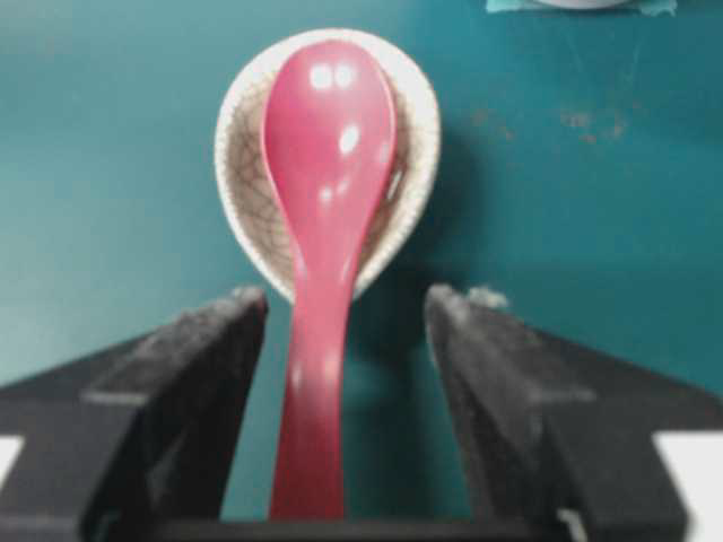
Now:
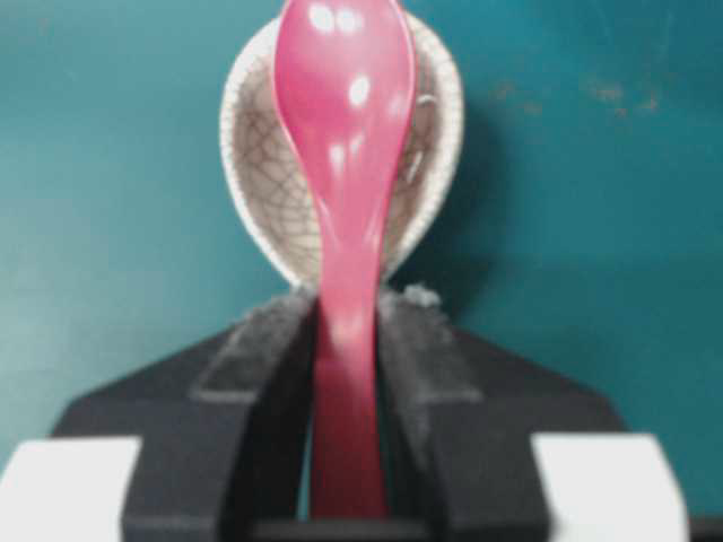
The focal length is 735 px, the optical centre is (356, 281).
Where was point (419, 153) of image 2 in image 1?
[399, 172]
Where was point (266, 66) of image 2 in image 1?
[259, 92]
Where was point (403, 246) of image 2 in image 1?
[382, 257]
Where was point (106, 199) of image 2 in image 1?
[107, 212]
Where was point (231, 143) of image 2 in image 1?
[224, 162]
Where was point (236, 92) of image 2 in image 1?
[231, 114]
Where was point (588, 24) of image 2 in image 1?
[559, 56]
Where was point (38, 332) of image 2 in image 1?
[41, 335]
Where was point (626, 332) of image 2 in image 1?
[589, 341]
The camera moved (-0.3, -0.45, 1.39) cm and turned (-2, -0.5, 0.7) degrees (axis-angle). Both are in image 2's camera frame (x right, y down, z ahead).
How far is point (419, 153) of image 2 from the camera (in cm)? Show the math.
Same point in image 1: (399, 172)
Lens distortion: small
Without the rotation = (399, 172) rotated by (2, 0.5, -0.7) degrees = (404, 145)
Parallax in x = 404 − 419 = -15 px
Pixels from centre = 404 − 356 = 48 px
Depth = (focal length × move right − pixels from centre × move ahead) / parallax = (735 × (-0.3) − 48 × 1.39) / (-15) = (-220.5 − 66.72) / (-15) = -287.22 / (-15) = 19.1 cm
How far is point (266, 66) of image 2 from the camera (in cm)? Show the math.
Same point in image 1: (259, 92)
Lens distortion: small
Without the rotation = (259, 92) rotated by (2, 0.5, -0.7) degrees = (262, 66)
Parallax in x = 262 − 266 = -4 px, too small to triangulate
Depth ≈ 19.1 cm
